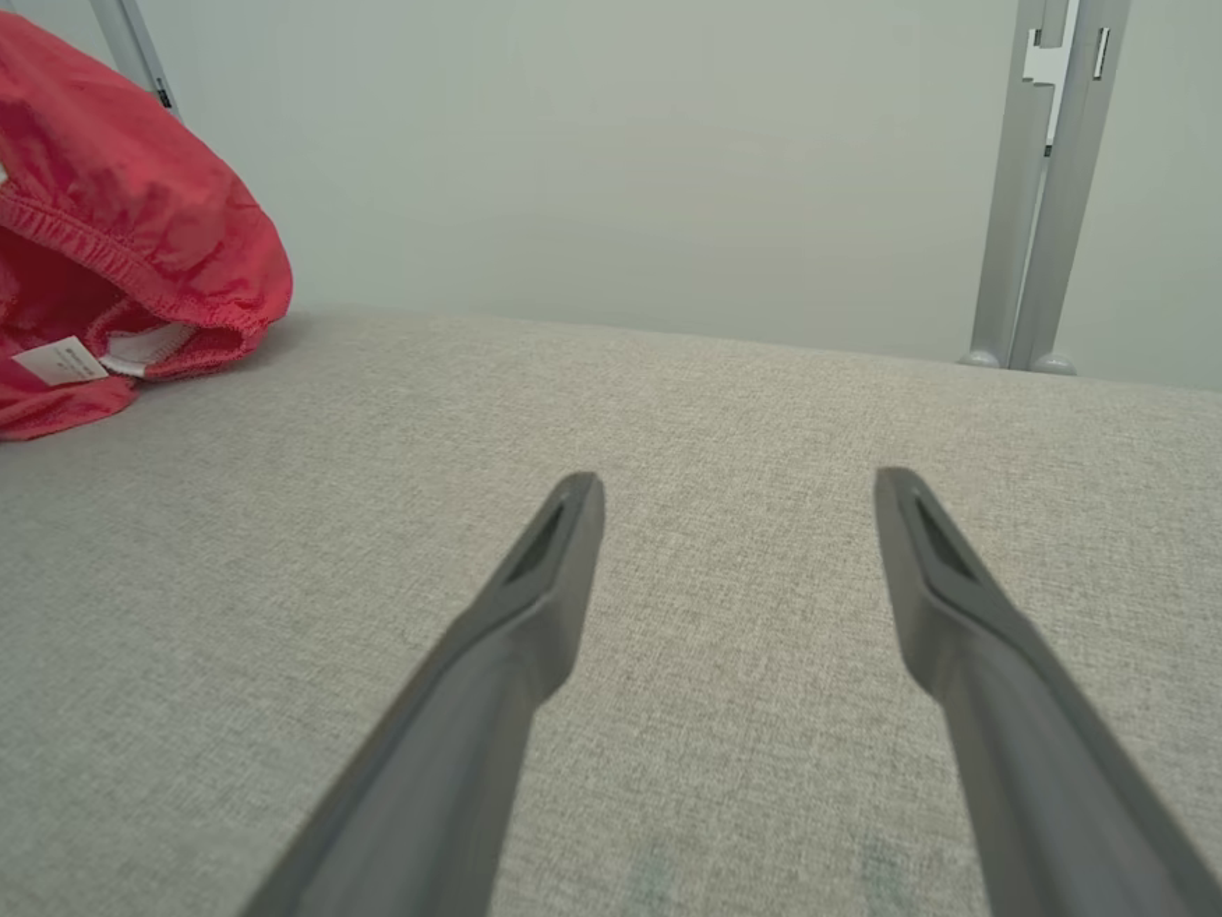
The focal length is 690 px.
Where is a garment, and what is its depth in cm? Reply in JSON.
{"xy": [103, 224], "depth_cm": 32.1}
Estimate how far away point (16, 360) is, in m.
0.33
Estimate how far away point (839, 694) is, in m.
0.18
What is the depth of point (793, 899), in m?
0.14
